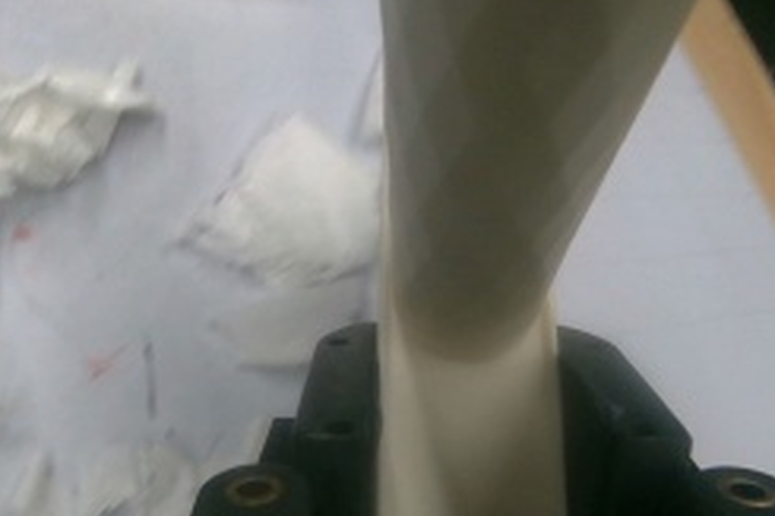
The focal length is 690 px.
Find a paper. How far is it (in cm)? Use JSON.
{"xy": [289, 226], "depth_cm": 22.0}
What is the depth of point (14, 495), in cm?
16.1
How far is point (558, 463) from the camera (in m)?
0.090
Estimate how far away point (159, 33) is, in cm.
23.1
